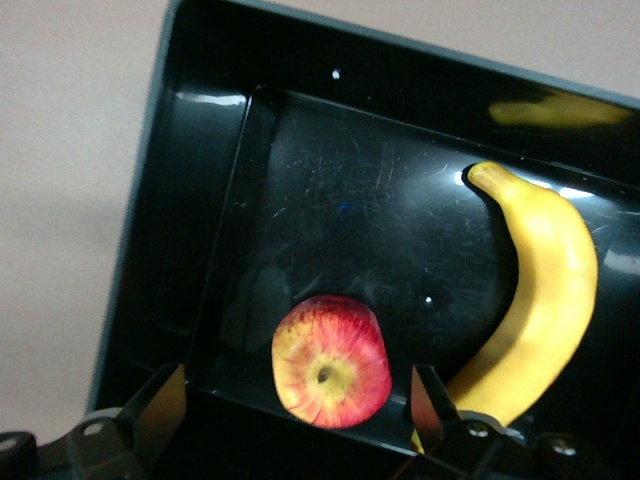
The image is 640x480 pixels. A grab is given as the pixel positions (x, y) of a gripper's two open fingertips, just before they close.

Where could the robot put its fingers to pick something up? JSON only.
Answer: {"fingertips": [[260, 337], [407, 366]]}

